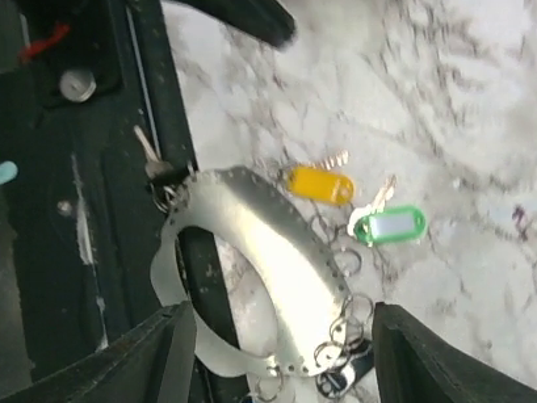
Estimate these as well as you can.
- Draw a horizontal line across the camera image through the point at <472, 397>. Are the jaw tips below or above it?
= above
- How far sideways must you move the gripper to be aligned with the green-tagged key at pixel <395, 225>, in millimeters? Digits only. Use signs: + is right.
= 72
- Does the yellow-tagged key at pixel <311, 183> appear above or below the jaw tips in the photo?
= above
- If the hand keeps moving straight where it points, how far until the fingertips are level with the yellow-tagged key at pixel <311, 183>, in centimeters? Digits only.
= 19.3
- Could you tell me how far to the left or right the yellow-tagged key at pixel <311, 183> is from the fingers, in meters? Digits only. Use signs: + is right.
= 0.014
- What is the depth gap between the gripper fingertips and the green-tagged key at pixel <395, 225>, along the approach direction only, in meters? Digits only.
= 0.163
